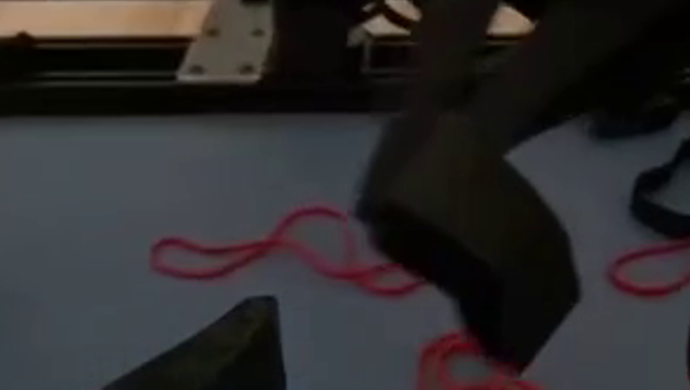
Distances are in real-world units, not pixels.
A straight line from pixel <235, 320> to pixel <278, 167> would be 0.321 m long.
From the lens, pixel <301, 71> is about 0.466 m away.
The 3D distance between pixel <207, 381> and pixel <240, 276> comes to 0.274 m.
Relative to the camera, pixel <235, 320> sits at a depth of 0.100 m.
The distance from the camera to pixel <360, 294> is 0.336 m.
Looking through the camera, pixel <240, 276> is about 0.350 m away.
